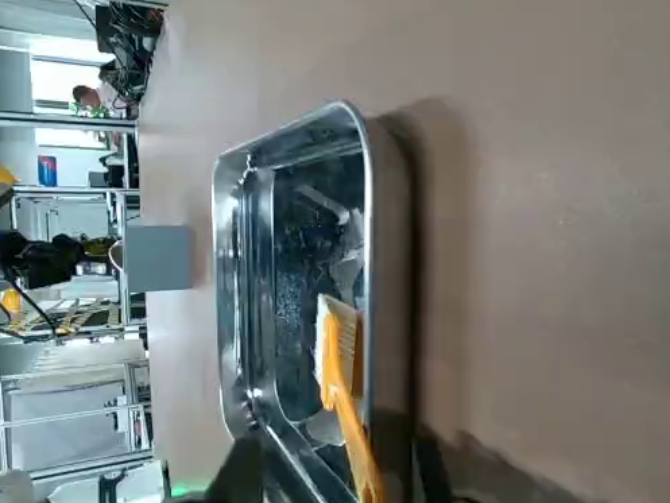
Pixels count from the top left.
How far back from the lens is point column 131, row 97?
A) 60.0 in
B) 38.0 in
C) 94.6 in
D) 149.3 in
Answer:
A
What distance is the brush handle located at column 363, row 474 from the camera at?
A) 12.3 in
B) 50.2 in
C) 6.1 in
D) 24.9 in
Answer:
C
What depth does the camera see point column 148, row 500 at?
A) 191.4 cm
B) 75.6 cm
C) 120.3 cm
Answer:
C
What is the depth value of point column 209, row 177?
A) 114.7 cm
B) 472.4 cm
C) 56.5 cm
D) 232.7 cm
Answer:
C
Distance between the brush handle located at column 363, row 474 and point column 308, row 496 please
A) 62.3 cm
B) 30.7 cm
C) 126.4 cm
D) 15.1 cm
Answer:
D
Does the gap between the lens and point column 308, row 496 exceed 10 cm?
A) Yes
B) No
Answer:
A
